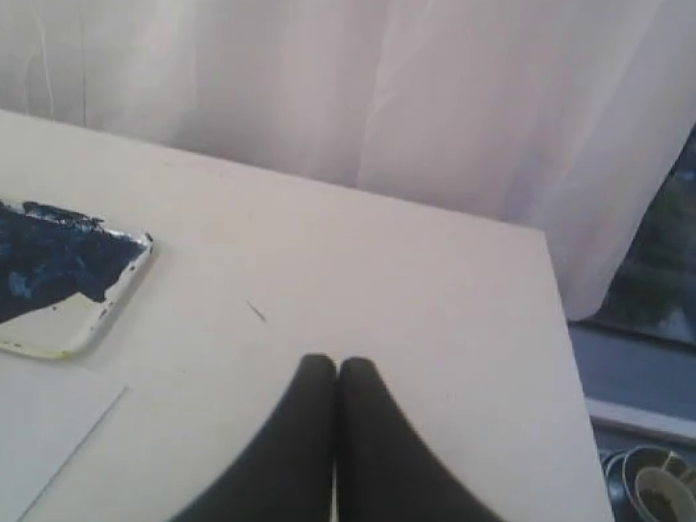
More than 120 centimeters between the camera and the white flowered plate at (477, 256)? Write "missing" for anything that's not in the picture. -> missing
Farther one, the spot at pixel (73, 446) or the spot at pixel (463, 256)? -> the spot at pixel (463, 256)
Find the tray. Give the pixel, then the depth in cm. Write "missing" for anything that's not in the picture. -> (104, 314), 63.3 centimeters
